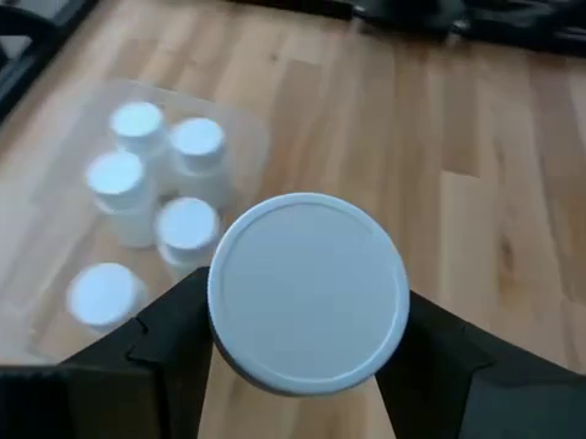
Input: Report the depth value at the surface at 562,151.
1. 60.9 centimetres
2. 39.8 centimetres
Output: 2
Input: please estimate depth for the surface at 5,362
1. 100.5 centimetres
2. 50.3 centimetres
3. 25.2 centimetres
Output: 3
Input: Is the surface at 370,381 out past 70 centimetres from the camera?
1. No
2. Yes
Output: 1
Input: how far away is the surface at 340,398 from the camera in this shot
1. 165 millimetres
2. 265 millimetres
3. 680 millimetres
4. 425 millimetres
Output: 2
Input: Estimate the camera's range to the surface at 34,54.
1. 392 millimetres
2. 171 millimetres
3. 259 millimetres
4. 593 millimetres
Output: 1
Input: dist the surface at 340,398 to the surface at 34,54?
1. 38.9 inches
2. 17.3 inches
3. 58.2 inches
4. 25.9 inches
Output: 2
